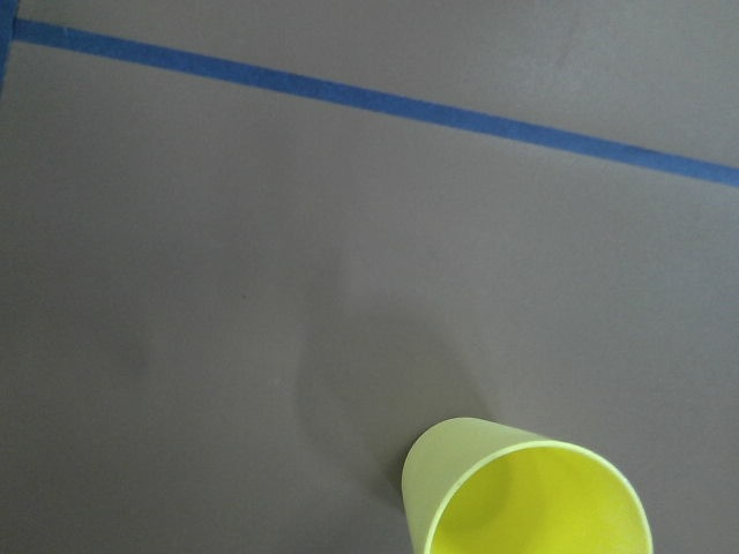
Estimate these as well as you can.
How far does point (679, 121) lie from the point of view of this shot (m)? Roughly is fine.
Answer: Close to 0.26 m.
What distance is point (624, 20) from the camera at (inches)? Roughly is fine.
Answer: Approximately 10 in.
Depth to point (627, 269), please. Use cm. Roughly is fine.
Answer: Somewhere near 26 cm.
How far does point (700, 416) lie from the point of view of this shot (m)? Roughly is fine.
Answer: Close to 0.26 m.
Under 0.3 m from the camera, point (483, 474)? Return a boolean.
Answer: True
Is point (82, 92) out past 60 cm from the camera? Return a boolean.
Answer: False
